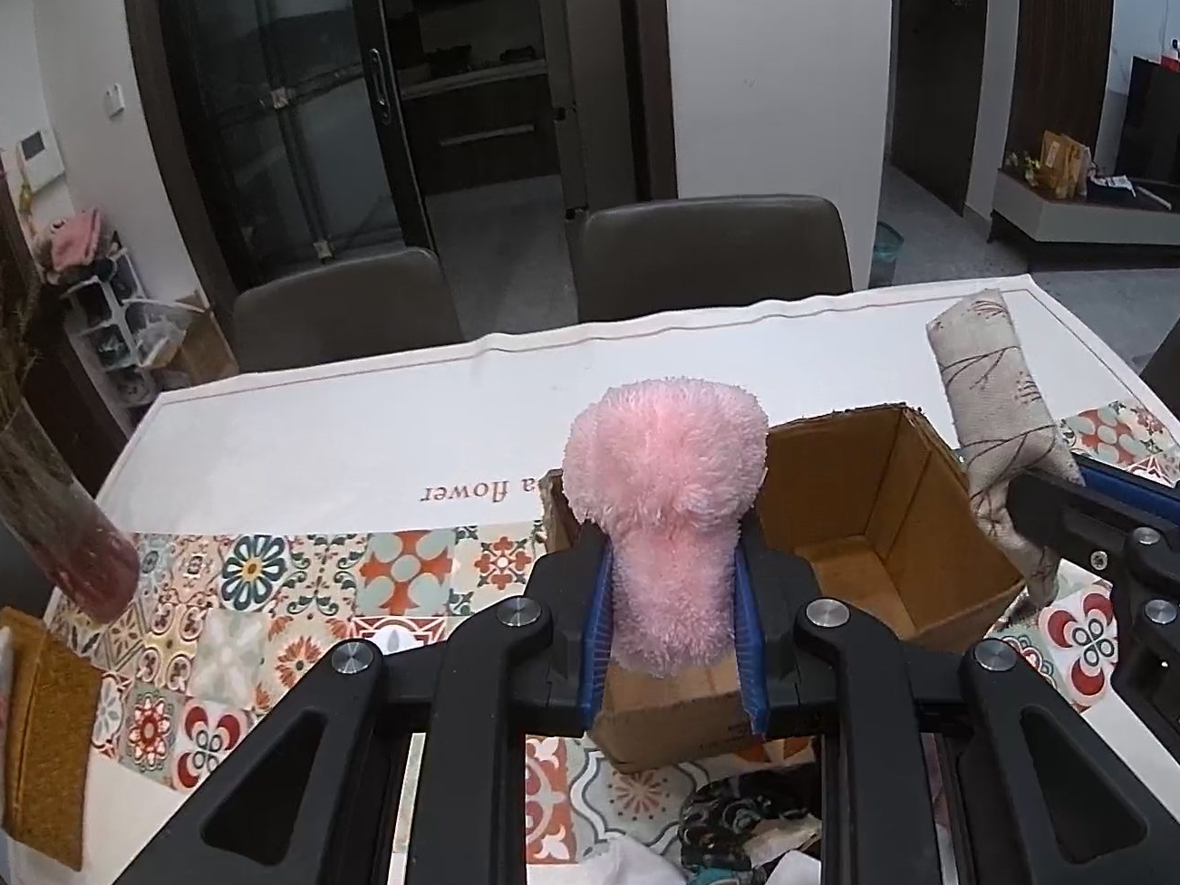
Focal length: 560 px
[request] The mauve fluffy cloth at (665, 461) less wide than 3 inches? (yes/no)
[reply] Yes
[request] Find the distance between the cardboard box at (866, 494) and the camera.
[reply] ~15.3 inches
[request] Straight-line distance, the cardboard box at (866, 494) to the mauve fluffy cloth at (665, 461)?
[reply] ~13.4 inches
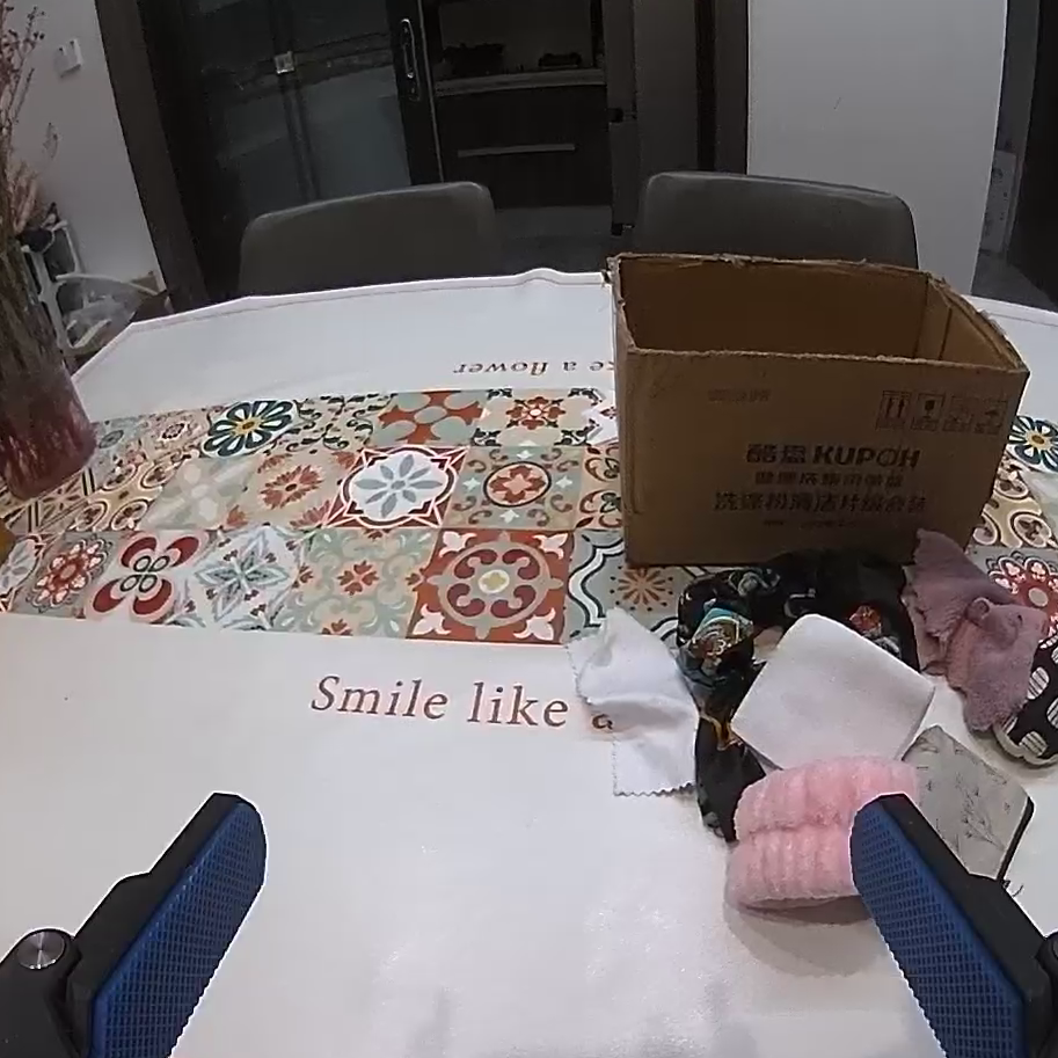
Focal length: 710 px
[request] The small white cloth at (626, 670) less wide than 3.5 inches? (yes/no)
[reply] Yes
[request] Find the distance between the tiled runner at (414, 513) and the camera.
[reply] ~20.0 inches
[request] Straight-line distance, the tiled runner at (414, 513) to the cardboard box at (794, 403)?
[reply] ~11.0 inches
